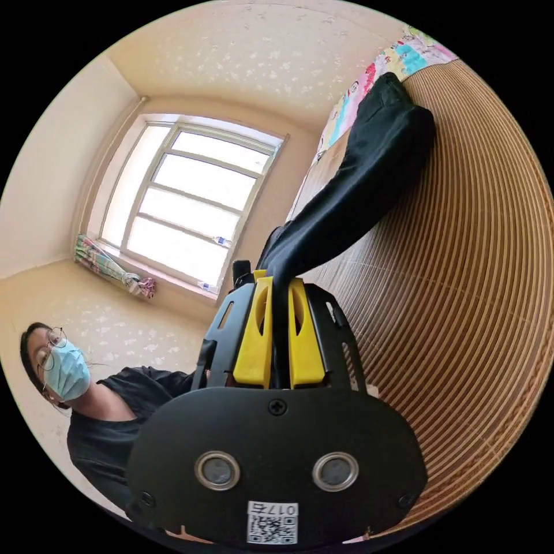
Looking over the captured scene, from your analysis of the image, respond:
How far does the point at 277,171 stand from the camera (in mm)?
1416

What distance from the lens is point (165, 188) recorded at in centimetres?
141.6

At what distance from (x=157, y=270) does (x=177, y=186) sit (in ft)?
3.29

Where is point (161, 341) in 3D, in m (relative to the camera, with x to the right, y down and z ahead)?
(-0.940, 0.474, 1.088)

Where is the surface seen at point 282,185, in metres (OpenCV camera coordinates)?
(0.064, -0.989, 1.454)

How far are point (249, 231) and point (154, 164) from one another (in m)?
1.53

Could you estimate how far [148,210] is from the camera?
1.44m

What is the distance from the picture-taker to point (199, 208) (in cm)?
155.2

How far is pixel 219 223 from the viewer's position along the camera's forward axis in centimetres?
162.5

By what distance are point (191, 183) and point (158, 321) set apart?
1.52 meters

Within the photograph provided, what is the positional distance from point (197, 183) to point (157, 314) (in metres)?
1.47

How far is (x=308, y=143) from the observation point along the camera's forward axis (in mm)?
1356

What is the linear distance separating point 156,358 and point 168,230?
4.399 ft

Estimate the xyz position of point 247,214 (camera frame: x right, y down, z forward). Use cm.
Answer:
(-27.9, -68.3, 150.2)

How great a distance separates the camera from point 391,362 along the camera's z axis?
160 millimetres

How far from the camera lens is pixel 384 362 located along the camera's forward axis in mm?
170

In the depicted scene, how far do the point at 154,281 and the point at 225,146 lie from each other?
69.03 inches

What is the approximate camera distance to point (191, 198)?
59.10 inches
